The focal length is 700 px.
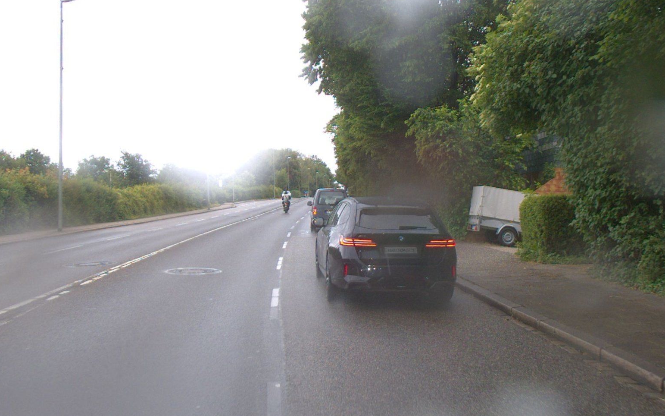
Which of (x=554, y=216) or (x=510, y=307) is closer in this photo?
(x=510, y=307)

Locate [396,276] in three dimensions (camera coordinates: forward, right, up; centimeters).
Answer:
(908, 83, -85)

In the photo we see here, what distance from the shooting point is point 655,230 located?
10.6 m

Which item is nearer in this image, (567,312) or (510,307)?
(567,312)

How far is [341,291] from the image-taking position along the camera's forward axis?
9134mm

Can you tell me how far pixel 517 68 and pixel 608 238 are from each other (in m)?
3.18

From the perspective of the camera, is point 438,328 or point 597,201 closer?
point 438,328

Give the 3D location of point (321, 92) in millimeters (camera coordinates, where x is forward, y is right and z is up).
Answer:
(34268, -533, 5402)

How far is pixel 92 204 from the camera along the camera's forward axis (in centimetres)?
3989

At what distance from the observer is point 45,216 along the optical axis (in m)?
33.7

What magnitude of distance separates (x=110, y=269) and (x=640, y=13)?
10.5 meters

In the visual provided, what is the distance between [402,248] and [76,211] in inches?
1247

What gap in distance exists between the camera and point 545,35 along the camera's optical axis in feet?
36.8

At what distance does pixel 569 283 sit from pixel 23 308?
8051 mm

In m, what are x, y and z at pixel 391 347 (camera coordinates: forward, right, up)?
(9.01, 0.77, -1.71)

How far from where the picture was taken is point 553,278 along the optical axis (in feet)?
38.6

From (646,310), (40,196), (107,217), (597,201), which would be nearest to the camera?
(646,310)

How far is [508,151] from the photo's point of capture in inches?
947

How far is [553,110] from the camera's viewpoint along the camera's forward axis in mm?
11810

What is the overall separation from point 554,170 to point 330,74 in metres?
14.1

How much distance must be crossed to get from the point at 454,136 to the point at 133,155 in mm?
48470

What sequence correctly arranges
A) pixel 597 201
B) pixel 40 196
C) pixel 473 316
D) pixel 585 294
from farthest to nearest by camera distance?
1. pixel 40 196
2. pixel 597 201
3. pixel 585 294
4. pixel 473 316

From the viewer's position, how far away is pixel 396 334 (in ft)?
29.6
